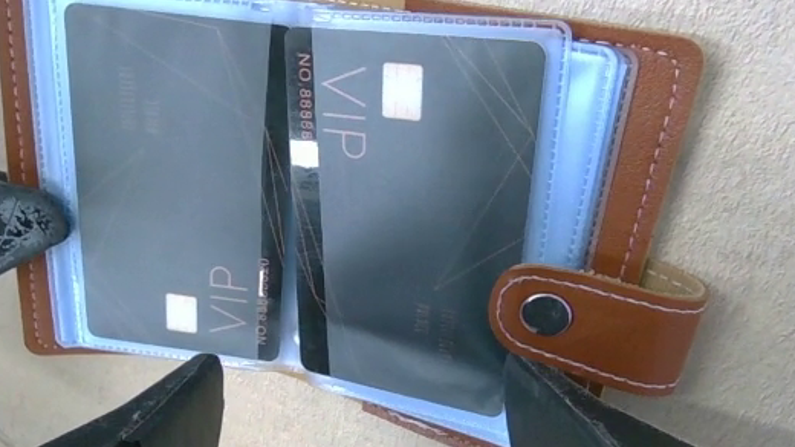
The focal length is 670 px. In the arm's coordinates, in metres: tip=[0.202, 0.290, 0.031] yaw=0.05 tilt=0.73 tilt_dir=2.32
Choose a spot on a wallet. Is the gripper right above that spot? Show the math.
Wallet: at (603, 319)
Going straight down, the gripper lands at: (384, 350)
Gap right in the picture: about 0.049 m
Gap up in the picture: about 0.019 m
Picture right, in the arm's axes = (cos(yaw), sin(yaw)) = (cos(0.05), sin(0.05)) = (0.999, 0.050)
Picture up, in the arm's axes = (-sin(yaw), cos(yaw)) = (-0.050, 0.999)
Move = gap right * picture right + gap up * picture up = 0.049 * (0.999, 0.050) + 0.019 * (-0.050, 0.999) = (0.048, 0.021) m
Target = tip + move = (0.202, 0.290) + (0.048, 0.021) = (0.250, 0.311) m
Distance to move = sqrt(0.048^2 + 0.021^2) = 0.052 m
Lined up (within 0.02 m)? 0.052 >= 0.02, so no
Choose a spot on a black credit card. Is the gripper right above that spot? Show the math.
Black credit card: at (175, 74)
Going straight down, the gripper lands at: (384, 350)
Gap right in the picture: about -0.049 m
Gap up in the picture: about 0.062 m
Picture right, in the arm's axes = (cos(yaw), sin(yaw)) = (cos(0.05), sin(0.05)) = (0.999, 0.050)
Picture up, in the arm's axes = (-sin(yaw), cos(yaw)) = (-0.050, 0.999)
Move = gap right * picture right + gap up * picture up = -0.049 * (0.999, 0.050) + 0.062 * (-0.050, 0.999) = (-0.052, 0.059) m
Target = tip + move = (0.202, 0.290) + (-0.052, 0.059) = (0.150, 0.349) m
Distance to move = sqrt((-0.052)^2 + 0.059^2) = 0.079 m
Lined up (within 0.02 m)? 0.079 >= 0.02, so no
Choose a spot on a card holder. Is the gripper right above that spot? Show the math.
Card holder: at (647, 72)
Going straight down, the gripper lands at: (384, 350)
Gap right in the picture: about 0.050 m
Gap up in the picture: about 0.063 m
Picture right, in the arm's axes = (cos(yaw), sin(yaw)) = (cos(0.05), sin(0.05)) = (0.999, 0.050)
Picture up, in the arm's axes = (-sin(yaw), cos(yaw)) = (-0.050, 0.999)
Move = gap right * picture right + gap up * picture up = 0.050 * (0.999, 0.050) + 0.063 * (-0.050, 0.999) = (0.047, 0.065) m
Target = tip + move = (0.202, 0.290) + (0.047, 0.065) = (0.249, 0.355) m
Distance to move = sqrt(0.047^2 + 0.065^2) = 0.080 m
Lined up (within 0.02 m)? 0.080 >= 0.02, so no
